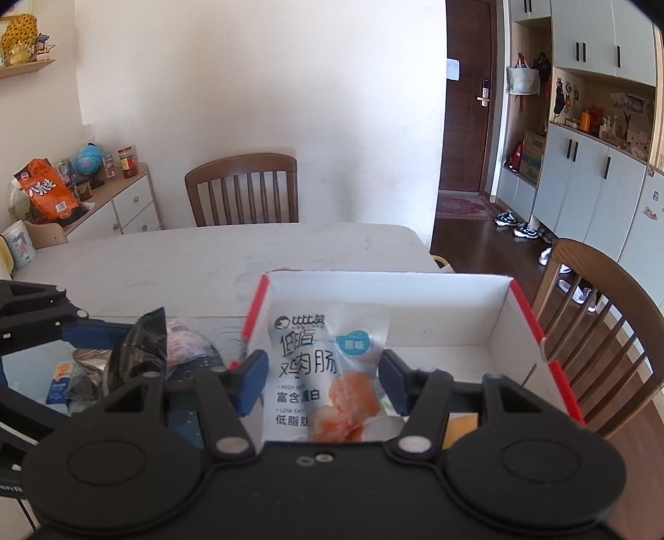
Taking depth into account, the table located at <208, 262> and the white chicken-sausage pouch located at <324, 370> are 467 mm apart.
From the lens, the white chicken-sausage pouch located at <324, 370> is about 143 mm away.
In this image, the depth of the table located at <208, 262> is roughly 548 mm.
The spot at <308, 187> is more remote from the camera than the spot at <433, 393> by 1177 mm.
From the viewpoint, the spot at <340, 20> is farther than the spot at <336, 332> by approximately 680 mm.
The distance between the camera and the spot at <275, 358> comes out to 153 mm.
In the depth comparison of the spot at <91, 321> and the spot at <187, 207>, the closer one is the spot at <91, 321>.
